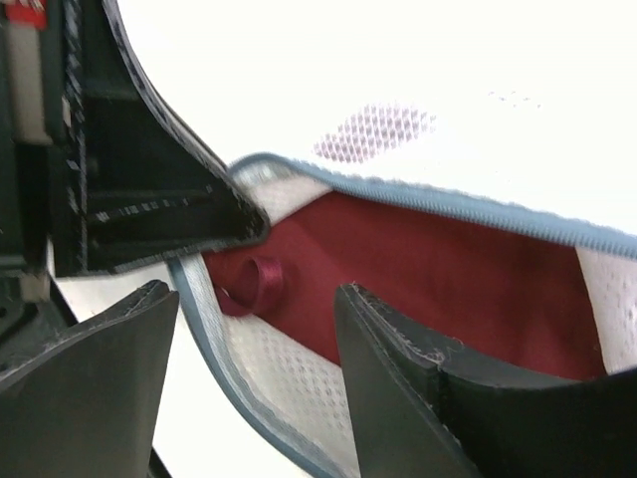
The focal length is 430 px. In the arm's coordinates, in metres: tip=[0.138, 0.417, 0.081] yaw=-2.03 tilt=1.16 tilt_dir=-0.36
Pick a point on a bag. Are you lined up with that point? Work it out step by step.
Bag: pixel (506, 249)
Going straight down, the gripper lands at: (272, 304)
Error right in the picture: about 0.092 m
Error up in the picture: about 0.017 m
Picture right, in the arm's axes = (cos(yaw), sin(yaw)) = (cos(-2.03), sin(-2.03)) = (-0.443, -0.896)
Picture up, in the arm's axes = (-sin(yaw), cos(yaw)) = (0.896, -0.443)
Move = error right * picture right + error up * picture up = 0.092 * (-0.443, -0.896) + 0.017 * (0.896, -0.443) = (-0.026, -0.090) m
New position = tip + move = (0.138, 0.417) + (-0.026, -0.090) = (0.112, 0.327) m
Distance to move = sqrt((-0.026)^2 + (-0.090)^2) = 0.094 m
Lined up (within 0.02 m)? 0.094 >= 0.02, so no
